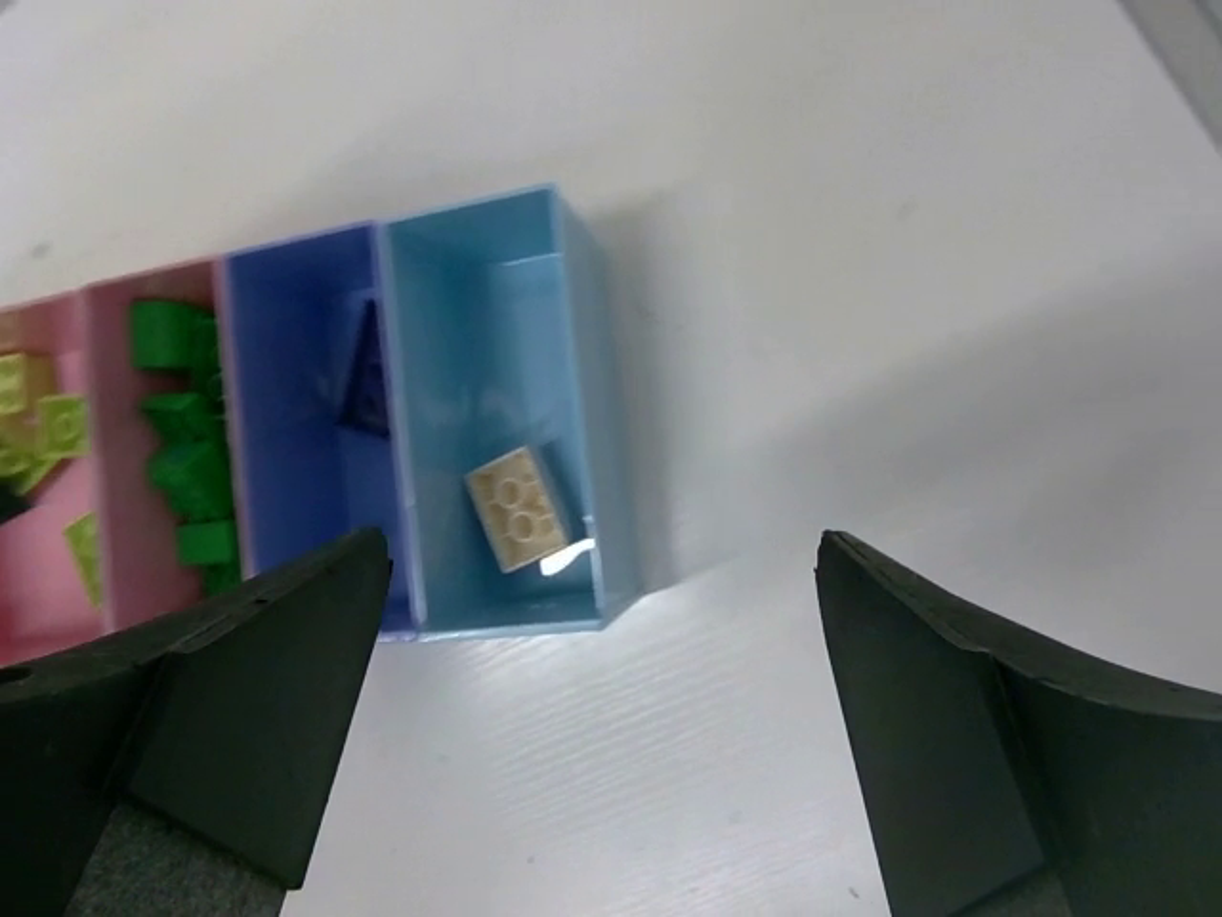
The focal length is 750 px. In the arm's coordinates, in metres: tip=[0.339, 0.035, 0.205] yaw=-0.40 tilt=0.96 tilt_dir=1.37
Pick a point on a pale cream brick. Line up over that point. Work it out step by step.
Pale cream brick: at (520, 509)
Going straight down, the gripper lands at: (732, 523)
Offset right in the image ≈ -0.086 m
Offset up in the image ≈ 0.006 m
Image right, in the arm's axes = (cos(yaw), sin(yaw)) = (cos(-0.40), sin(-0.40)) = (0.921, -0.389)
Image up, in the arm's axes = (-sin(yaw), cos(yaw)) = (0.389, 0.921)
Move = offset right · image right + offset up · image up = -0.086 · (0.921, -0.389) + 0.006 · (0.389, 0.921) = (-0.077, 0.039) m
Goal = tip + move = (0.339, 0.035) + (-0.077, 0.039) = (0.262, 0.074) m
Length of the move = √((-0.077)² + 0.039²) = 0.086 m
Lined up before the move (within 0.02 m)? 0.086 ≥ 0.02, so no
